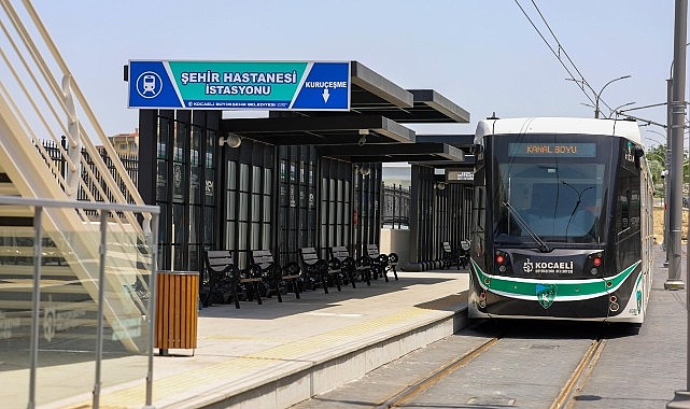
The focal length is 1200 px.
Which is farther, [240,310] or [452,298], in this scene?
[452,298]

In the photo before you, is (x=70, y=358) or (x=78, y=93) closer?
(x=70, y=358)

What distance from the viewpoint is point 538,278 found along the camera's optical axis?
57.9 ft

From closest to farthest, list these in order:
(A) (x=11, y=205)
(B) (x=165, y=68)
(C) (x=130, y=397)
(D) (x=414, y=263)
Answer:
1. (A) (x=11, y=205)
2. (C) (x=130, y=397)
3. (B) (x=165, y=68)
4. (D) (x=414, y=263)

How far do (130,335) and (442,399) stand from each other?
395 cm

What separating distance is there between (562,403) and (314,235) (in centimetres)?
1581

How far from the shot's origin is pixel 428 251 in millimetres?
39156

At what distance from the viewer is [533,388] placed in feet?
41.3

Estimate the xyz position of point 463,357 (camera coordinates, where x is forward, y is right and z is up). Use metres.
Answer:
(15.20, 1.49, -1.94)

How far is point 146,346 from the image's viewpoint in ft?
28.8

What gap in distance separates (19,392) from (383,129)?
44.4 ft

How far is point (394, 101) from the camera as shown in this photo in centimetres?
2059

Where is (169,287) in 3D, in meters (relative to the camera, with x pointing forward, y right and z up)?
(12.06, -1.76, -0.84)

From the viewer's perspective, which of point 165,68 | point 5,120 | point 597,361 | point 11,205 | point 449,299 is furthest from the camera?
point 449,299

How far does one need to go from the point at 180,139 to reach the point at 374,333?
593 cm

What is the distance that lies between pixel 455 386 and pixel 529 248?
18.4 ft

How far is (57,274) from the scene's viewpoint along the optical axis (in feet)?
24.1

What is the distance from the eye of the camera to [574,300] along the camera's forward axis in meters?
17.5

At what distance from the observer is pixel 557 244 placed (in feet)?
58.1

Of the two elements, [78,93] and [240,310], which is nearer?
[78,93]

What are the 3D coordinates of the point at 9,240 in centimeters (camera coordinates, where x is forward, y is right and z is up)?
(696, -194, -21)

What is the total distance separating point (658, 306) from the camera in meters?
25.5

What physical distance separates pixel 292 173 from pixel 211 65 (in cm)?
680
